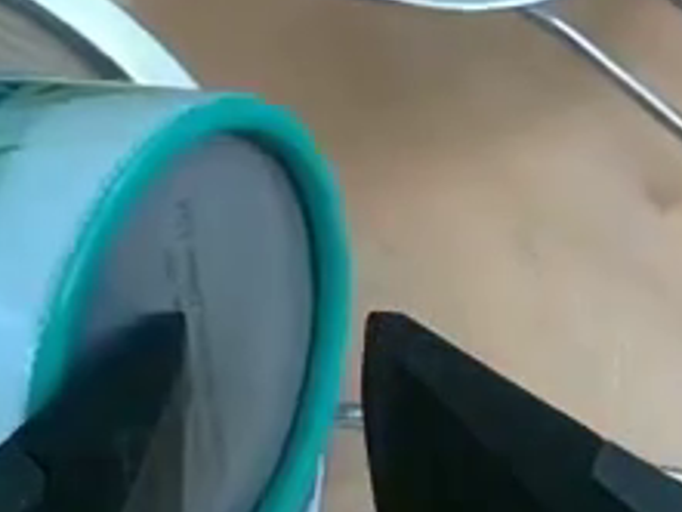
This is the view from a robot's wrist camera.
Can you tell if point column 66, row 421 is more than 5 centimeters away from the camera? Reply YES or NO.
YES

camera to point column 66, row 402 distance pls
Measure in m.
~0.081 meters

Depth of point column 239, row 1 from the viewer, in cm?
~22.1 centimeters

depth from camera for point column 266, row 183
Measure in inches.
~4.7 inches

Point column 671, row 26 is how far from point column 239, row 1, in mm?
~92 millimeters

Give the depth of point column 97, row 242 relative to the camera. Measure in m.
~0.091 meters

